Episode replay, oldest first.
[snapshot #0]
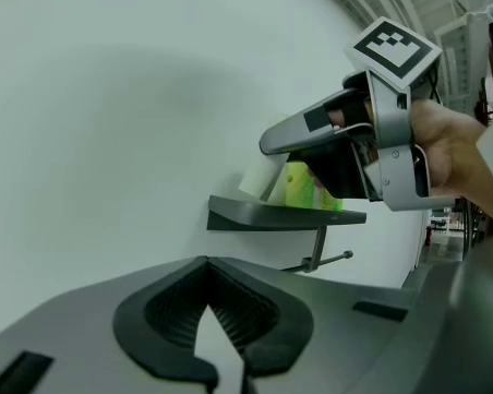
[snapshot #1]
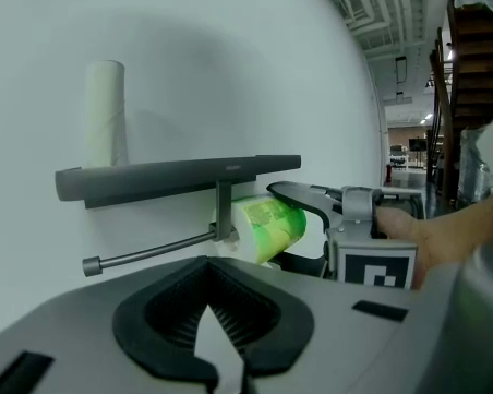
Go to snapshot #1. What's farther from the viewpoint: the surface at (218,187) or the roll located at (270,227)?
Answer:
The roll located at (270,227).
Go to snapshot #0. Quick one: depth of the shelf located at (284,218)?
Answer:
About 16.8 cm.
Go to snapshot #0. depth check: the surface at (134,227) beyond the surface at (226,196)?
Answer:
No.
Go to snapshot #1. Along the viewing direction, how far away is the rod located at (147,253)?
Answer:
About 13.1 cm.
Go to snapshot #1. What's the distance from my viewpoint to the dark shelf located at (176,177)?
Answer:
About 11.6 cm.
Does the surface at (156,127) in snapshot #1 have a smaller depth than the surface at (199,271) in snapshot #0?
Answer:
No.
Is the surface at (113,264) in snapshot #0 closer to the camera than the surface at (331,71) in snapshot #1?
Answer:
Yes.
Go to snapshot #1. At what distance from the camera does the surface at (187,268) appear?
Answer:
About 8.6 cm.
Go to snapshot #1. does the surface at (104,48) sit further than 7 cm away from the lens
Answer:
Yes.
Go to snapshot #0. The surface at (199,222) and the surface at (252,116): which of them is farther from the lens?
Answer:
The surface at (252,116).
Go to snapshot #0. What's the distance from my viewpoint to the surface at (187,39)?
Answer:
About 19.2 cm.
